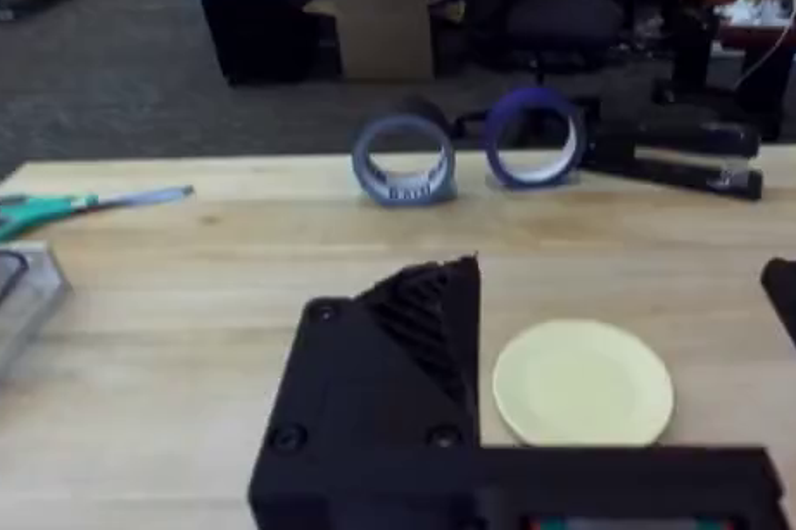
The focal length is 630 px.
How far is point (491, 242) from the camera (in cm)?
55.2
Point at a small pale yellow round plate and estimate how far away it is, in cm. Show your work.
Location: (584, 382)
Edges: (491, 383), (670, 383)
Size in pixels = 670 − 491 = 179 px
Real size ≈ 11.6 cm
Depth = focal length × real size ÷ size in pixels = 630 × 11.6 ÷ 179 = 40.8 cm
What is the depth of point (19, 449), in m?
0.39
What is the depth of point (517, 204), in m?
0.60
